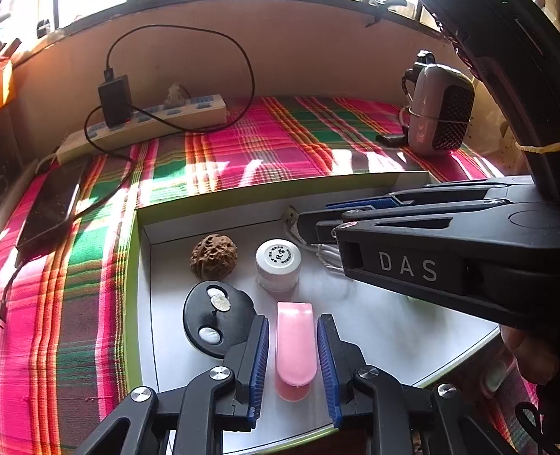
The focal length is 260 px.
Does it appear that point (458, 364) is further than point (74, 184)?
No

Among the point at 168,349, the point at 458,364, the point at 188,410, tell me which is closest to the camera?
the point at 188,410

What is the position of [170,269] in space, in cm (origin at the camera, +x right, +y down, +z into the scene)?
(-7.2, 2.6, 15.9)

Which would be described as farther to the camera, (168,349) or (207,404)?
(168,349)

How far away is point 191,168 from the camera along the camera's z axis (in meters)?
0.241

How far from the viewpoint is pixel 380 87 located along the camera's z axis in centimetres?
47.9

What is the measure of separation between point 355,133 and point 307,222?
0.806 ft

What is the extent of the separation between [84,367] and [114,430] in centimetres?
9.9

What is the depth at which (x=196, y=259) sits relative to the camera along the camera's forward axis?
0.466 ft

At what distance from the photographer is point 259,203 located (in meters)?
0.180

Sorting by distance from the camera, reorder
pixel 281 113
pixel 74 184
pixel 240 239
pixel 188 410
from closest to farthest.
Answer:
pixel 188 410
pixel 240 239
pixel 74 184
pixel 281 113

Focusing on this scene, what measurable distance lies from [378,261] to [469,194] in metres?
0.062

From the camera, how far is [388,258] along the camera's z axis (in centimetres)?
6.8

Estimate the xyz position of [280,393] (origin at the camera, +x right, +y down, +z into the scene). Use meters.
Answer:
(0.000, 0.078, 0.105)

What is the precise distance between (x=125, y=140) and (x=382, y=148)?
338mm

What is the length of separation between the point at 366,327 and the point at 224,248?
0.094 m

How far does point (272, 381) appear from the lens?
0.376 feet

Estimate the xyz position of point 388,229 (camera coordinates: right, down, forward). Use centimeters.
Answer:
(3.0, 0.0, 6.9)

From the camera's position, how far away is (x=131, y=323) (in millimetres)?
102

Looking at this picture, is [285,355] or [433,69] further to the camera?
[433,69]

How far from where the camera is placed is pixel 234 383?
7.2 centimetres

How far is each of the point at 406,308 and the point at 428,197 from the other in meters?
0.074

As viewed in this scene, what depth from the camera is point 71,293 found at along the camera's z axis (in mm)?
141
